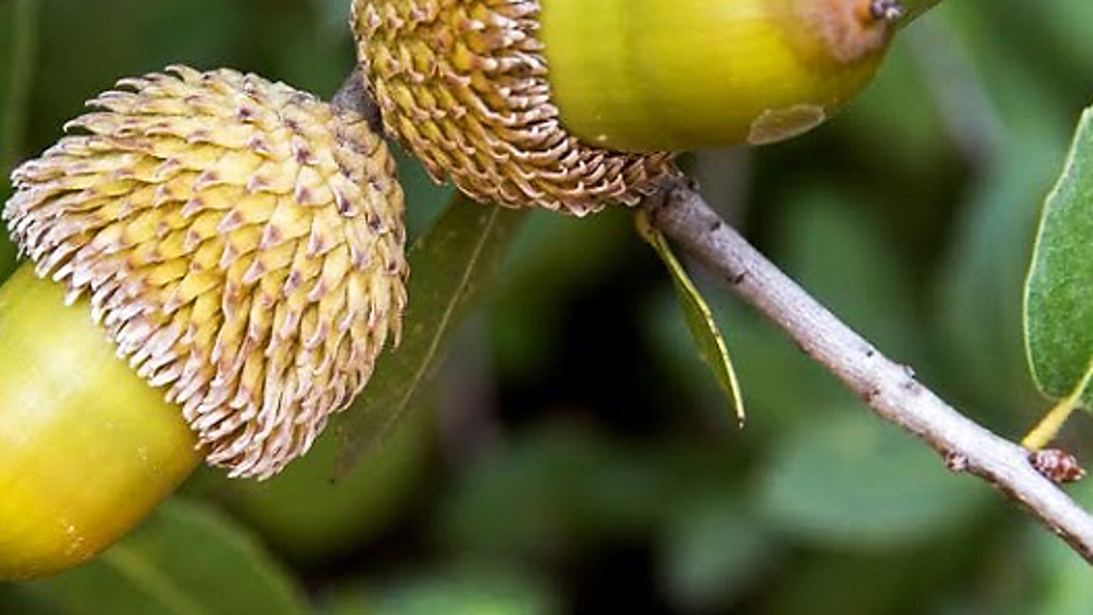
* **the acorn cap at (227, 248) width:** 26 mm
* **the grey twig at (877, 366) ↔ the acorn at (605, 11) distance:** 30 mm
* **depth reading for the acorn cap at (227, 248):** 246 mm
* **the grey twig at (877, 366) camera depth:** 245 mm
